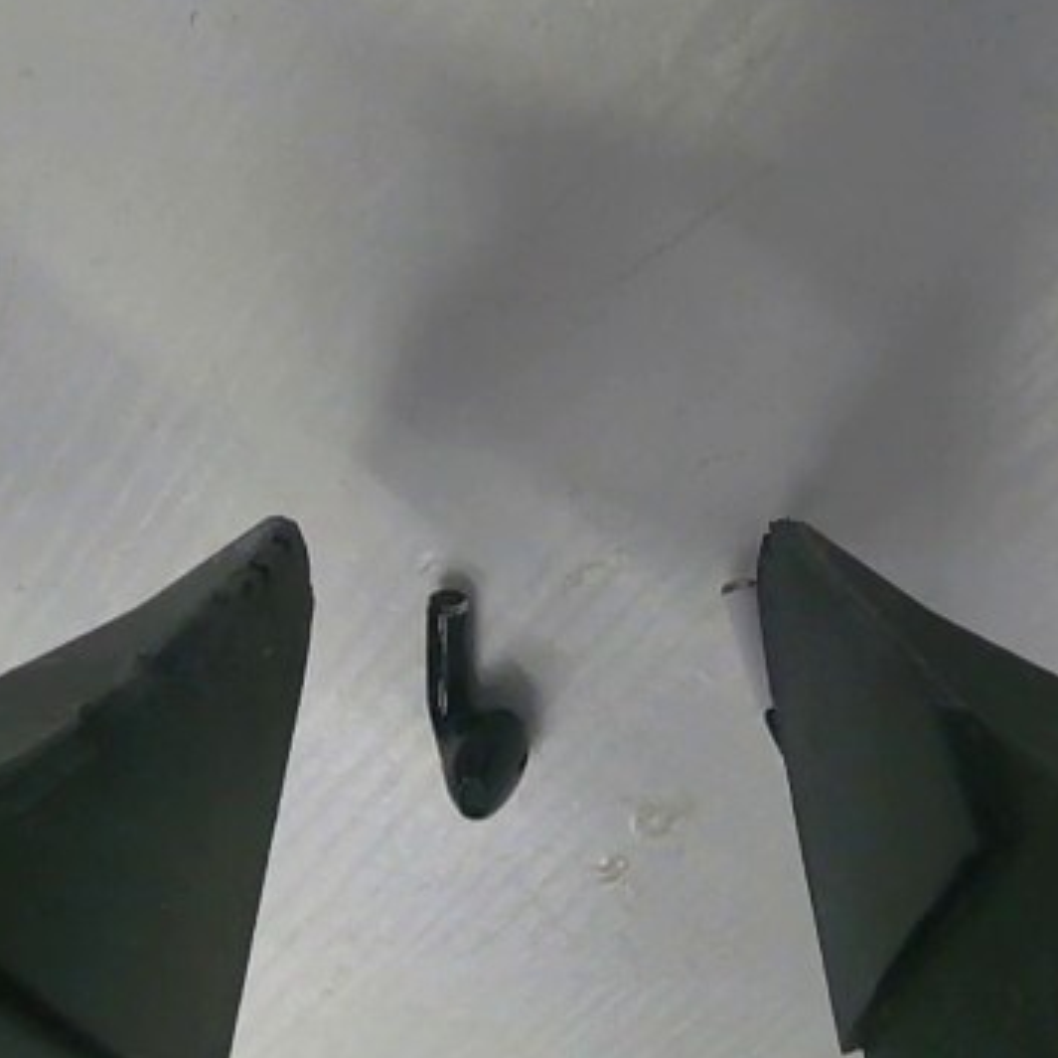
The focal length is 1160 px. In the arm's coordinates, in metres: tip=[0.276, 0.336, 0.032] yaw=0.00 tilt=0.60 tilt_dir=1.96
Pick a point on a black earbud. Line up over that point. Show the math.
Black earbud: pixel (478, 740)
Going straight down, the gripper lands at: (559, 502)
Error right in the image ≈ -0.010 m
Error up in the image ≈ -0.036 m
Image right, in the arm's axes = (cos(yaw), sin(yaw)) = (cos(0.00), sin(0.00)) = (1.000, 0.000)
Image up, in the arm's axes = (-sin(yaw), cos(yaw)) = (0.000, 1.000)
Move = error right × image right + error up × image up = -0.010 × (1.000, 0.000) + (-0.036) × (0.000, 1.000) = (-0.010, -0.036) m
Goal = tip + move = (0.276, 0.336) + (-0.010, -0.036) = (0.266, 0.300) m
Distance to move = √((-0.010)² + (-0.036)²) = 0.037 m
Lined up already (within 0.02 m)? 0.037 ≥ 0.02, so no
